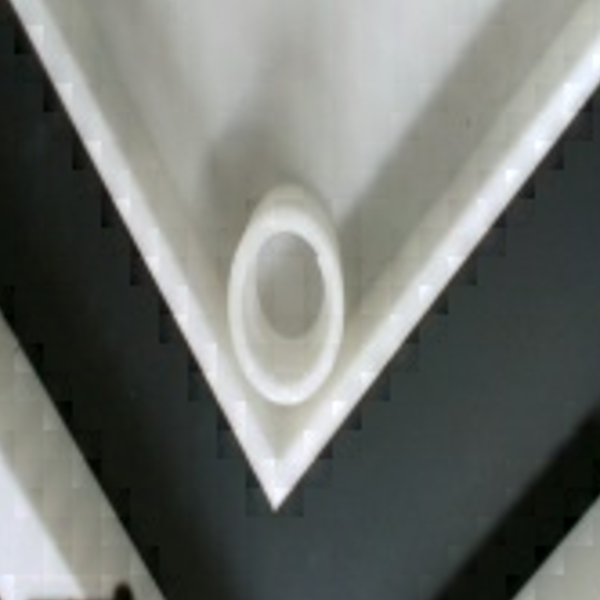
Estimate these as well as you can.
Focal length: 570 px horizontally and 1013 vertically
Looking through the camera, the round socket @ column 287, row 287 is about 7.3 inches away.
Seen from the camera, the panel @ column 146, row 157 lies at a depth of 6.7 inches.
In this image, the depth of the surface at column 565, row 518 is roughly 7.8 inches.
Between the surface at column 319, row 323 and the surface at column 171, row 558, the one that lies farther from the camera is the surface at column 171, row 558.
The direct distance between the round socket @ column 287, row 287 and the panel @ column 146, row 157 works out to 1.9 inches.
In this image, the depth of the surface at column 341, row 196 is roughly 7.2 inches.
